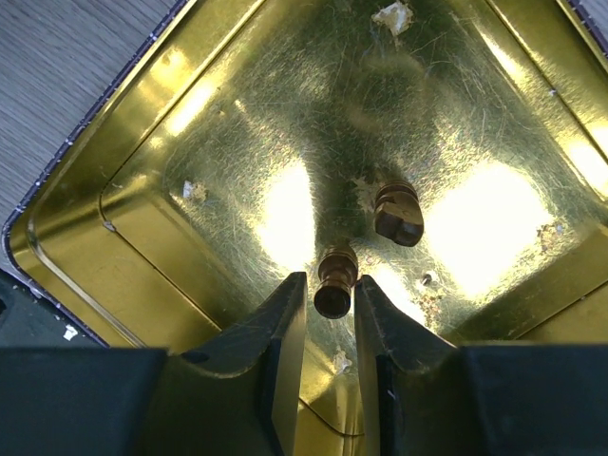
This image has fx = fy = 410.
The estimated distance from the gold tray located at (224,133) to the spot at (445,205) is 91 mm.
The z-distance from the camera to the gold tray located at (224,133) is 164 mm.
The depth of the spot at (402,100) is 148 mm.
From the viewpoint of this photo, the spot at (445,205) is 158 mm away.
Seen from the camera, of the spot at (575,201) and the spot at (401,351) the further one is the spot at (575,201).
